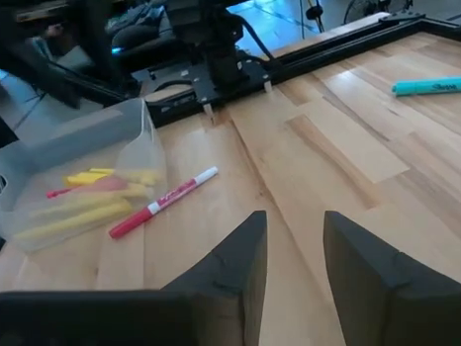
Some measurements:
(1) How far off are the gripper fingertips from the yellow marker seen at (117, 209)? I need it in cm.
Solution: 31.6
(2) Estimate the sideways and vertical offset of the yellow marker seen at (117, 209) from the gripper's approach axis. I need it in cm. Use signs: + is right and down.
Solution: [-18.3, 11.5]
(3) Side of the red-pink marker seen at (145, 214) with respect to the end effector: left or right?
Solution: left
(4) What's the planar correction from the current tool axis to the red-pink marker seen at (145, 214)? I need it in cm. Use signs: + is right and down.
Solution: [-14.4, 11.3]
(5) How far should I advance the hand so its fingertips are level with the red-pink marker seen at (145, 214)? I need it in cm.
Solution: 21.5
